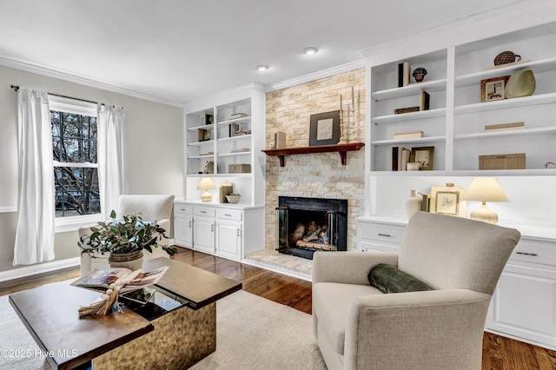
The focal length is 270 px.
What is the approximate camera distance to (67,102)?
3625 mm

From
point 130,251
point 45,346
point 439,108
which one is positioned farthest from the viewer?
point 439,108

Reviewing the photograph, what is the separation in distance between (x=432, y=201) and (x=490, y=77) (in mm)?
1200

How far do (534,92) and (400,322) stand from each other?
2480 mm

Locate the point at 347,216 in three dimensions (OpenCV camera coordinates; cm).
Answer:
(87, 39, 340)

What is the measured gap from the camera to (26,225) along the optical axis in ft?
10.4

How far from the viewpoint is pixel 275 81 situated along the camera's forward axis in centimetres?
389

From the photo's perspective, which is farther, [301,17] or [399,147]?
[399,147]

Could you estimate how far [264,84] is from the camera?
4043 mm

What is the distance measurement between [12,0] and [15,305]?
87.1 inches

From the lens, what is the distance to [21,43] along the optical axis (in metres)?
2.77

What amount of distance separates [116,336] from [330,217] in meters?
2.68

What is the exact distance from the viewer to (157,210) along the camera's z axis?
3.38 metres

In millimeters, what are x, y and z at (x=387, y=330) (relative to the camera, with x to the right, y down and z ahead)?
(454, 601, 1132)

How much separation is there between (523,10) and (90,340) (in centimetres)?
350

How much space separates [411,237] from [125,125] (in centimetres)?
422

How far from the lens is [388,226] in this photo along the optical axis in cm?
260

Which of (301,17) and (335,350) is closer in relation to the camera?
(335,350)

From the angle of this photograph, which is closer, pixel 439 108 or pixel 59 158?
pixel 439 108

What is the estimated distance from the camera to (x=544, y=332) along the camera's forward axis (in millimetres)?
1917

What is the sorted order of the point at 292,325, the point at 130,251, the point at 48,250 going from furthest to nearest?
the point at 48,250 > the point at 292,325 > the point at 130,251

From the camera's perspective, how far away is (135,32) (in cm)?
254

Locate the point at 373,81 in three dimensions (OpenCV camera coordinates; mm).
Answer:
(1050, -1136, 2996)
